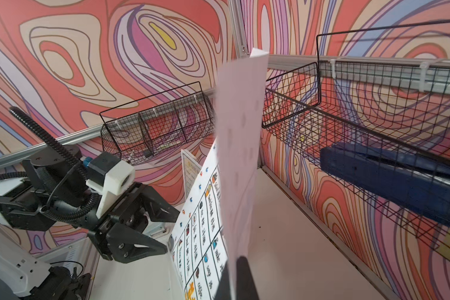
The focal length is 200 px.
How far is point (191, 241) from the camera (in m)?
0.227
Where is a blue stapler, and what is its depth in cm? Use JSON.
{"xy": [423, 185], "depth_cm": 18.8}
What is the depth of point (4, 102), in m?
0.593
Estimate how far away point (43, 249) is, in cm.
78.7
